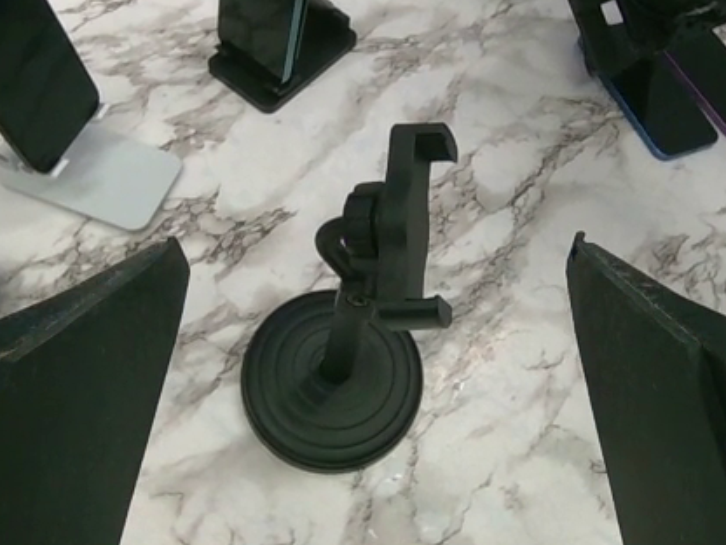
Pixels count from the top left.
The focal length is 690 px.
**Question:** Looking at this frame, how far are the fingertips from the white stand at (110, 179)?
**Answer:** About 14.9 inches from the white stand at (110, 179).

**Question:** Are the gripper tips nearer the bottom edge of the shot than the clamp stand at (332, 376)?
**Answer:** No.

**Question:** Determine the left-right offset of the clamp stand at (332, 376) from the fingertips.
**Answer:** Just about 1.4 inches to the left.

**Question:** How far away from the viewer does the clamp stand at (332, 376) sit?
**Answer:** About 16.0 inches.

